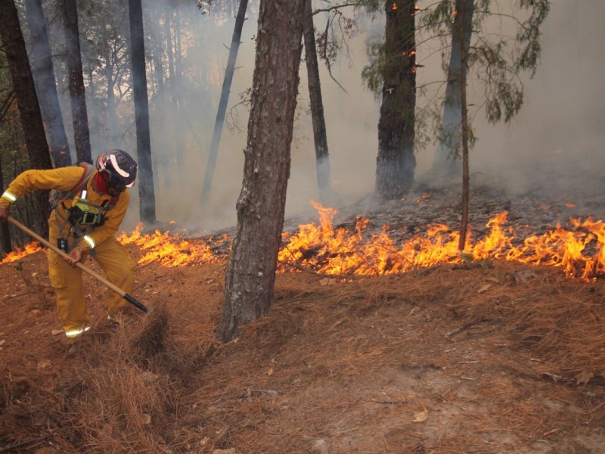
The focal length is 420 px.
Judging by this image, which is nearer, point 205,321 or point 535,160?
point 205,321

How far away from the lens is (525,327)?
3.50 meters

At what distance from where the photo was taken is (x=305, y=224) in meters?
9.19

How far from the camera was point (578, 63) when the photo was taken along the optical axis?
52.4ft

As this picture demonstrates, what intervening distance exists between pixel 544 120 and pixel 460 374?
12626 mm

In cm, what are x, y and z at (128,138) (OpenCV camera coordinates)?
(-1131, -574, 2736)

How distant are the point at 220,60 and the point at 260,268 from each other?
29.8 m

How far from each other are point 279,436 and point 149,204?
1205cm

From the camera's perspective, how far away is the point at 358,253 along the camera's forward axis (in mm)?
6750

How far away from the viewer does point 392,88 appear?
8.99 metres

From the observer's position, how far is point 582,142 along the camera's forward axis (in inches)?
419

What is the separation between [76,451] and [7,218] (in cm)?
268

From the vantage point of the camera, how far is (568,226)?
630 centimetres

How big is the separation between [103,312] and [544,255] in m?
5.86

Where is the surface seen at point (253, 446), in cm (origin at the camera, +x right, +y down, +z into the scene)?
(-33, 148, 283)

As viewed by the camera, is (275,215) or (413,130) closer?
(275,215)

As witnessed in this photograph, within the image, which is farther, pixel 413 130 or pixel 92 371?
pixel 413 130

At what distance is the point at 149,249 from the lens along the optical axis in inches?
391

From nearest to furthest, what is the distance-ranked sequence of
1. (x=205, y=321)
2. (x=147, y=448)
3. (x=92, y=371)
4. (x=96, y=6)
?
(x=147, y=448) → (x=92, y=371) → (x=205, y=321) → (x=96, y=6)

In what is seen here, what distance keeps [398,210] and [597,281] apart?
496 cm

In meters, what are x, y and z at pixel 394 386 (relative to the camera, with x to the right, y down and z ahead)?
(0.68, 1.18, 3.12)

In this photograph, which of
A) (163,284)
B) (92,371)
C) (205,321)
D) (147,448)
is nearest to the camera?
(147,448)

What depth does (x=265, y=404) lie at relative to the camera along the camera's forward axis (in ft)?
10.6
